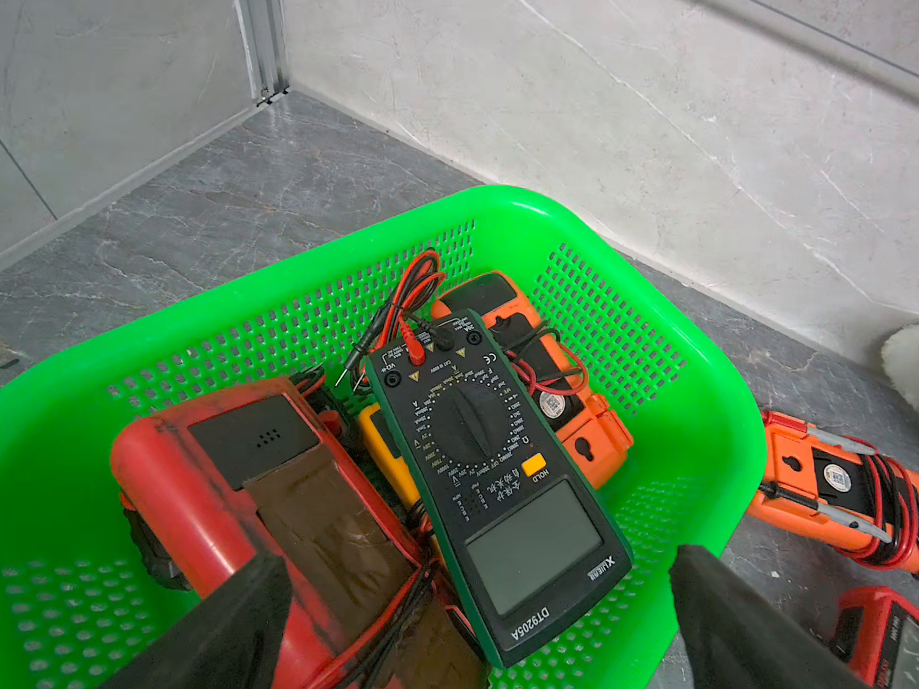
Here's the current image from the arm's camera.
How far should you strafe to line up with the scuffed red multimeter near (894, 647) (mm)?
244mm to the right, more or less.

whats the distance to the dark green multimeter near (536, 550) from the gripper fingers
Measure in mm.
Looks like 124mm.

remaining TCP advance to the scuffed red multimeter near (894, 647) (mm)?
78mm along the approach axis.

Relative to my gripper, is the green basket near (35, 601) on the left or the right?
Left, I think.

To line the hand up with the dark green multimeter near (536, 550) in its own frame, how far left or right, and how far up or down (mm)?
Go 28mm to the right and 92mm down.

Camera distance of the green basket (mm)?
Around 160mm.

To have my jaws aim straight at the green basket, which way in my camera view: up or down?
Camera frame says down.

